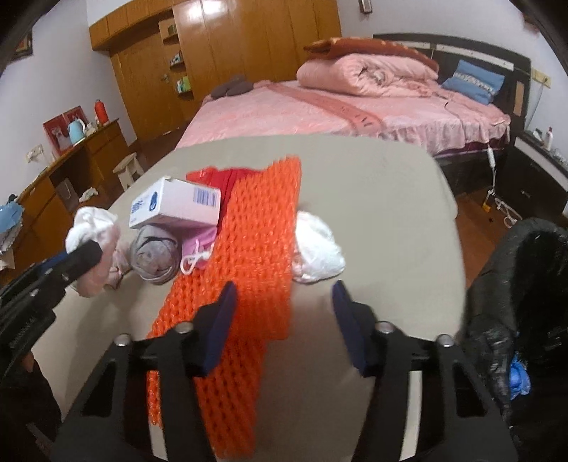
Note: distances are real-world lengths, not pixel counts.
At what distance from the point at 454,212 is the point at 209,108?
141.5 cm

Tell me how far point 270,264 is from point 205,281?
50 millimetres

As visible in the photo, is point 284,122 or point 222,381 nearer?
point 222,381

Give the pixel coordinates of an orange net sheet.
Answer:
[256, 256]

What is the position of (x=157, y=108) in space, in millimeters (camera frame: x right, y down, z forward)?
(-2083, -2034, 2675)

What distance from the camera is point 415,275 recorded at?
0.500 ft

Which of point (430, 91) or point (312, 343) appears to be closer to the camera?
point (312, 343)

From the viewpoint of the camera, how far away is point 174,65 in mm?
2117

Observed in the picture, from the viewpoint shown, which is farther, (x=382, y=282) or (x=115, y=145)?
(x=115, y=145)

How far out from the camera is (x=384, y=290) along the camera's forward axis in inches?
5.88

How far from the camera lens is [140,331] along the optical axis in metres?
0.148

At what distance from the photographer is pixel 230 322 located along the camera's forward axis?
98 mm

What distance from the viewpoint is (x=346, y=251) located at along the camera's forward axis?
182 mm

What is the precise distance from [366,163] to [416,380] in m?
0.267

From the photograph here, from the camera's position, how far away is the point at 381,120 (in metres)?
0.628

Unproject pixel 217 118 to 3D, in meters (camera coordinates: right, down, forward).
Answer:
(-0.305, -0.520, 0.858)

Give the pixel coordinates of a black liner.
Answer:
(525,284)

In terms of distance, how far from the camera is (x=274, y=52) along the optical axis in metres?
2.226

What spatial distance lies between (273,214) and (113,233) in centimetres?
12.3

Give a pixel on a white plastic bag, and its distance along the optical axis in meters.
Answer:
[316,249], 0.142 meters
